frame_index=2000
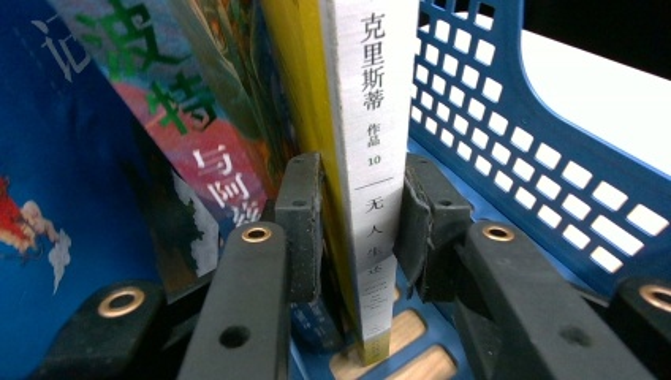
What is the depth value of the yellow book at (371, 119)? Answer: 7.2 centimetres
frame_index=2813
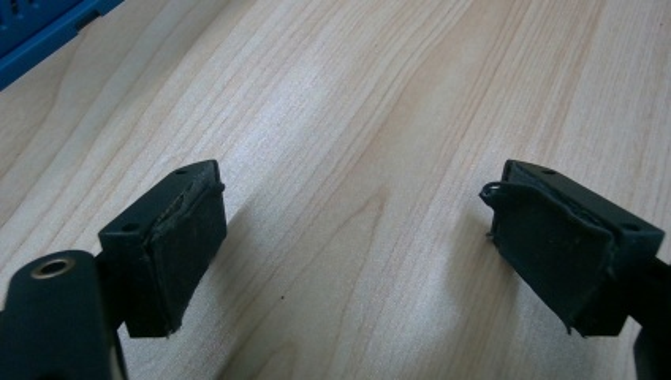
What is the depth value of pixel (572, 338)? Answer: 8.9 centimetres
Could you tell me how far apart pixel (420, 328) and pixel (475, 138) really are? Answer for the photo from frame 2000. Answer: 13.2 centimetres
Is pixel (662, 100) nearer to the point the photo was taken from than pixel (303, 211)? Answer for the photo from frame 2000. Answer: no
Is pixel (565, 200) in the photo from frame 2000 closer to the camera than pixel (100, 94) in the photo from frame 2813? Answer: no
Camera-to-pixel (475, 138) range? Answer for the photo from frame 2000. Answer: 23.7 centimetres
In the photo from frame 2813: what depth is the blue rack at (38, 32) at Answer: 12.5 centimetres
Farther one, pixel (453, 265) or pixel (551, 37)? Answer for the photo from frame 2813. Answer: pixel (551, 37)
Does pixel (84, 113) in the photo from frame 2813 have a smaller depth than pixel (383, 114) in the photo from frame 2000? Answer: no
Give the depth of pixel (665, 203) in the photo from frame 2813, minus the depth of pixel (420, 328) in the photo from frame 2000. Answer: -8.6 centimetres
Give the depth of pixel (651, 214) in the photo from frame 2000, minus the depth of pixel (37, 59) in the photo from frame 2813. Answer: 10.9 centimetres
